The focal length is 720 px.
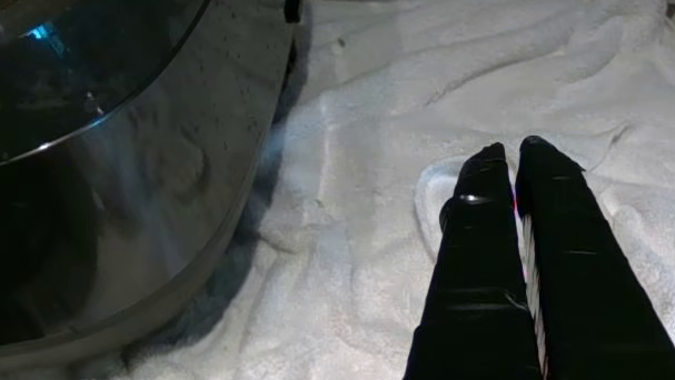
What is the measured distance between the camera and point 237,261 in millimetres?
397

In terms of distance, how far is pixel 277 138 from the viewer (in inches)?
17.89

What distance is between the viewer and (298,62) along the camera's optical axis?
0.517 metres

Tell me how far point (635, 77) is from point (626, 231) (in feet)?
0.536

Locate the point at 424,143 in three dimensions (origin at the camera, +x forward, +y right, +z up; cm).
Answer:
(44.0, 5.4, 2.8)

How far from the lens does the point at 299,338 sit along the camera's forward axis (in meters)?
0.349

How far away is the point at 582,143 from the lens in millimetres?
422

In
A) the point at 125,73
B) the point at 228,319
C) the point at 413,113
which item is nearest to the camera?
the point at 125,73

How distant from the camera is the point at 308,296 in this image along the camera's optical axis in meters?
0.367

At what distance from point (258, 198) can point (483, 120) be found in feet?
0.482

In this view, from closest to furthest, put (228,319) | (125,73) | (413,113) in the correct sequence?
(125,73) < (228,319) < (413,113)

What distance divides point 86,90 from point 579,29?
370 millimetres

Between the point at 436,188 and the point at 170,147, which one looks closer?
the point at 170,147

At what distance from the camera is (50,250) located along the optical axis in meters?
0.273

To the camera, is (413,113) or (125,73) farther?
(413,113)

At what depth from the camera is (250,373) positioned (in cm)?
33.9

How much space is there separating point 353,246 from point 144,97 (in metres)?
0.156

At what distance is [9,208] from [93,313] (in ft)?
0.204

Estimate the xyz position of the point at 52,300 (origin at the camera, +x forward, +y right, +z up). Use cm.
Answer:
(28.9, -10.4, -4.2)

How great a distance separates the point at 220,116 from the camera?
323 mm

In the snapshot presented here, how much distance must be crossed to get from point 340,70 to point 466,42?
0.296ft

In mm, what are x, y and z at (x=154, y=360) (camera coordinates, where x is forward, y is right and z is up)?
(354, -84, -80)
